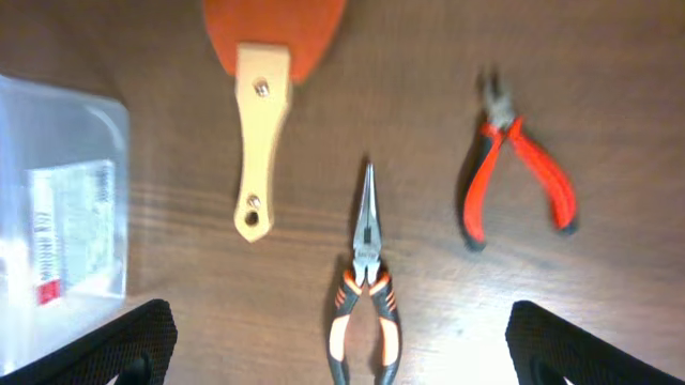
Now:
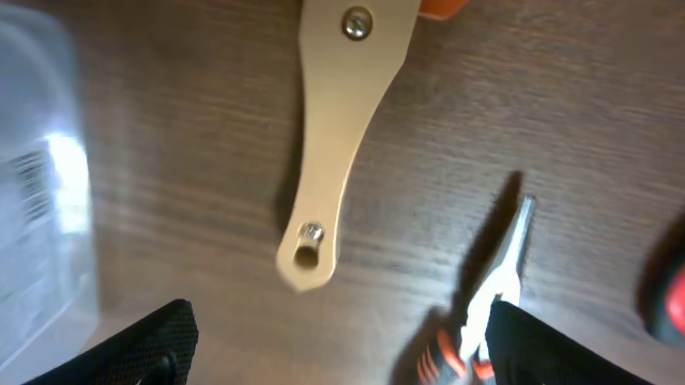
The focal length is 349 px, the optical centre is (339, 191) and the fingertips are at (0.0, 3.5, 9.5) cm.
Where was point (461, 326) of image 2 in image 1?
[353, 260]
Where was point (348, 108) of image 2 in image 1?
[262, 129]
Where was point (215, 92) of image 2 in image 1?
[200, 132]
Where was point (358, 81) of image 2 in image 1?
[265, 115]
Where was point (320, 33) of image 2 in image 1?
[245, 94]
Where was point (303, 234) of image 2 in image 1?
[248, 204]
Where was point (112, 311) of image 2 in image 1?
[134, 289]
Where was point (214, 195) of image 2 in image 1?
[199, 192]
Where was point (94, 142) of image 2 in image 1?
[133, 168]
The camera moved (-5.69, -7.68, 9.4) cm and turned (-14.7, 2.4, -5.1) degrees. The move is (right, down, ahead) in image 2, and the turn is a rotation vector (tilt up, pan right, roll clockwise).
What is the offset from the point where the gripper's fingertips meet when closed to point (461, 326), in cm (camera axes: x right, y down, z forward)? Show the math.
In image 1: (353, 260)
Lens distortion: small
Without the rotation = (353, 260) rotated by (14.7, -2.4, 5.1) degrees = (336, 170)
Parallax in y = 170 - 326 = -156 px
Pixels from centre = 170 - 191 = -21 px
Depth = (focal length · move down - pixels from centre · move ahead) / parallax = (349 · (-7.68) - (-21) · 9.4) / (-156) = (-2680.32 - (-197.4)) / (-156) = -2482.92 / (-156) = 15.9 cm
Right of the camera = (x - centre x) · depth / focal length = (461 - 339) · 15.9 / 349 = 5.6 cm
Down from the camera = (y - centre y) · depth / focal length = (326 - 191) · 15.9 / 349 = 6.2 cm
From the fingertips = (right, down, depth) - fingertips = (5.6, 6.2, 15.9) - (0.0, 3.5, 9.5) = (5.6, 2.7, 6.4) cm
Between the fingers? no
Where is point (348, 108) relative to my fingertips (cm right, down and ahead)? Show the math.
In image 1: (262, 129)
Lens distortion: small
Without the rotation = (262, 129) rotated by (14.7, -2.4, 5.1) degrees = (250, 21)
Parallax in x = 250 - 348 = -98 px
Pixels from centre = 250 - 339 = -89 px
Depth = (focal length · move right - pixels from centre · move ahead) / parallax = (349 · (-5.69) - (-89) · 9.4) / (-98) = (-1985.81 - (-836.6)) / (-98) = -1149.21 / (-98) = 11.7 cm
Right of the camera = (x - centre x) · depth / focal length = (348 - 339) · 11.7 / 349 = 0.3 cm
Down from the camera = (y - centre y) · depth / focal length = (108 - 191) · 11.7 / 349 = -2.8 cm
From the fingertips = (right, down, depth) - fingertips = (0.3, -2.8, 11.7) - (0.0, 3.5, 9.5) = (0.3, -6.3, 2.2) cm
Between the fingers? no
